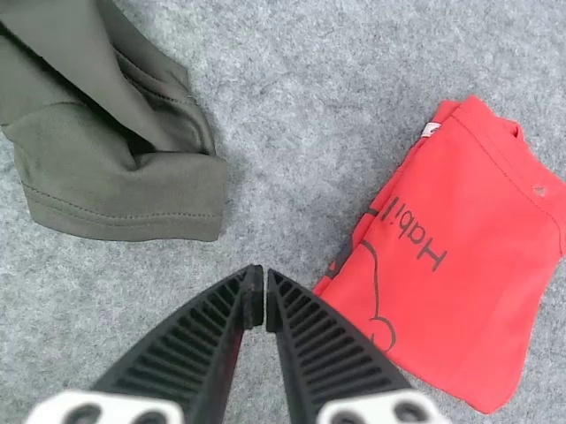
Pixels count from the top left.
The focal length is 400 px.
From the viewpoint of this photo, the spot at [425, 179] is 25.3 cm away.
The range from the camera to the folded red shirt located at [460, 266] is 26.7 cm.
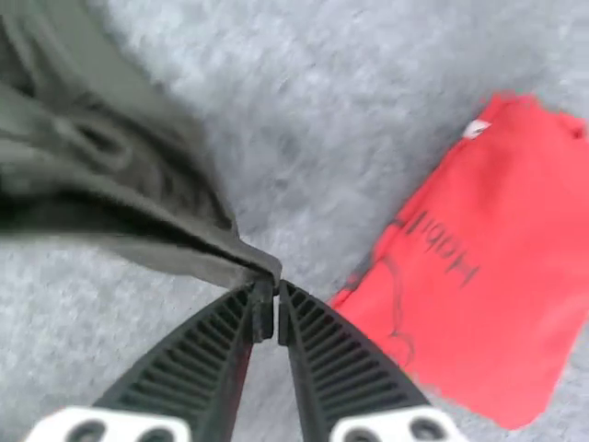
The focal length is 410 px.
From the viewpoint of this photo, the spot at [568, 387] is 29.9 cm away.
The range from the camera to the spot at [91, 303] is 23.7 cm.
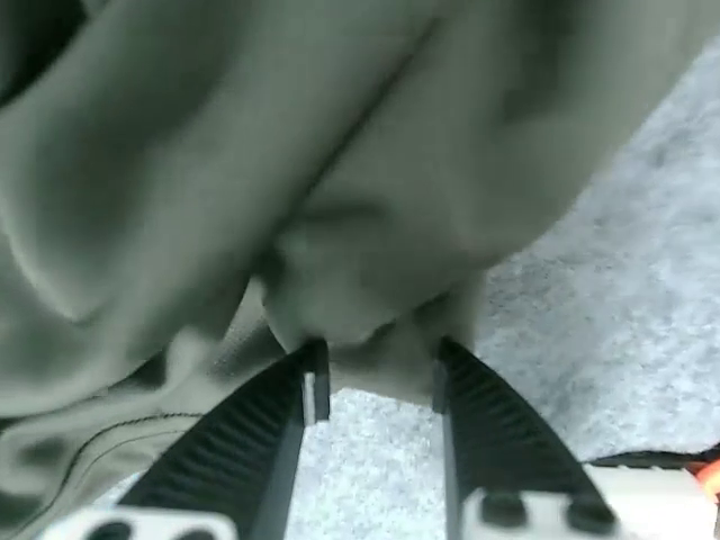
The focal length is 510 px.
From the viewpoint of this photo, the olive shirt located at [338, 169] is 12.1 cm away.
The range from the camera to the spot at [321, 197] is 12.4 cm.
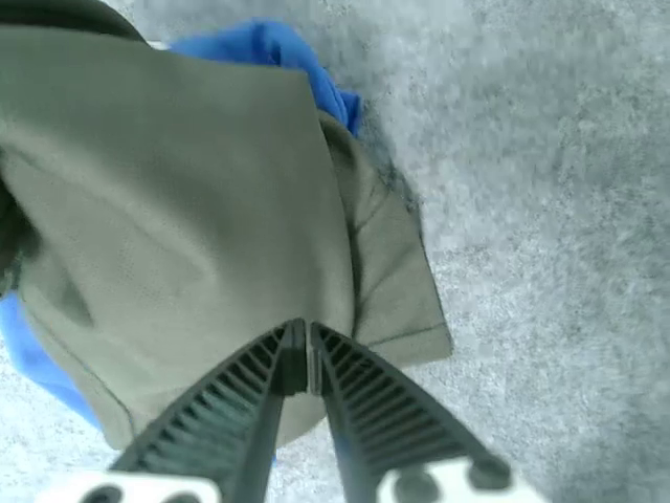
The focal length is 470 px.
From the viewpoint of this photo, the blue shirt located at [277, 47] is 21.8 cm away.
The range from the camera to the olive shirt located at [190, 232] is 14.2 cm.
